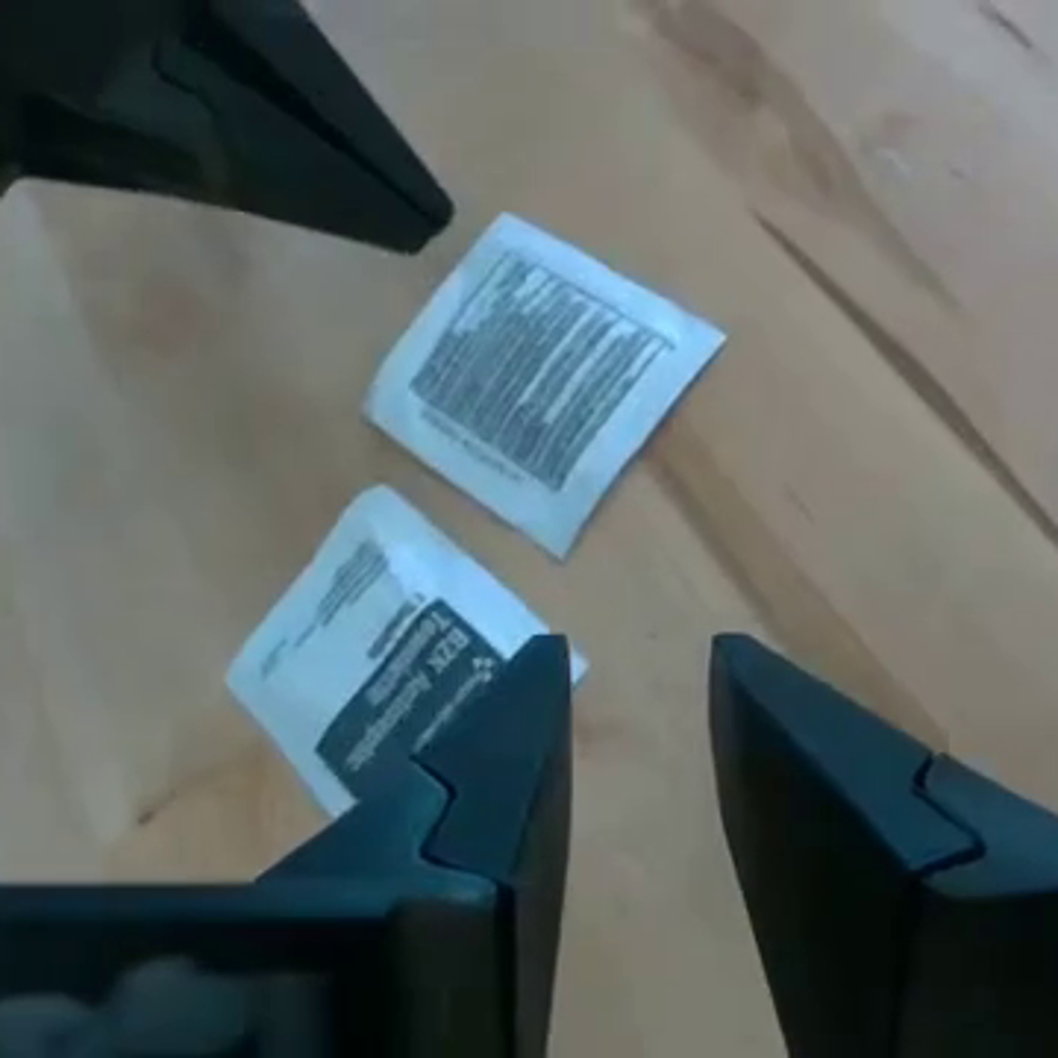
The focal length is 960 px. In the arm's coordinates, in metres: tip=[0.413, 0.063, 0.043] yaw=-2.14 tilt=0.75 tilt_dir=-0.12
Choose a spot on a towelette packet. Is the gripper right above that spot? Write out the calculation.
Towelette packet: at (392, 653)
Spot straight below the gripper: (752, 725)
Error right in the image ≈ -0.065 m
Error up in the image ≈ 0.014 m
Image right, in the arm's axes = (cos(yaw), sin(yaw)) = (cos(-2.14), sin(-2.14)) = (-0.539, -0.842)
Image up, in the arm's axes = (-sin(yaw), cos(yaw)) = (0.842, -0.539)
Move = error right × image right + error up × image up = -0.065 × (-0.539, -0.842) + 0.014 × (0.842, -0.539) = (0.047, 0.047) m
Goal = tip + move = (0.413, 0.063) + (0.047, 0.047) = (0.460, 0.110) m
Length of the move = √(0.047² + 0.047²) = 0.066 m
Lined up (within 0.02 m)? 0.066 ≥ 0.02, so no
